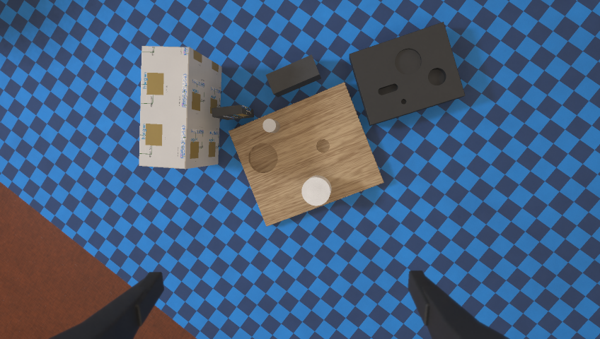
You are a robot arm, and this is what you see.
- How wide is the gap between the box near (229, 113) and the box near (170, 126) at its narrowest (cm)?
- 0.9 centimeters.
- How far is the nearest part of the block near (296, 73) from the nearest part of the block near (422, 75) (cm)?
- 4.0 centimeters.
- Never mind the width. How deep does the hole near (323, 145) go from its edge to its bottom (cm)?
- 0.5 centimeters.
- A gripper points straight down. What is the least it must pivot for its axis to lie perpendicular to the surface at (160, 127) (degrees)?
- 0°.
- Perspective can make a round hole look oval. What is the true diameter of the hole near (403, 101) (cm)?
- 0.6 centimeters.
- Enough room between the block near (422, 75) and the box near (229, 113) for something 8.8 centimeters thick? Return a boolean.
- True
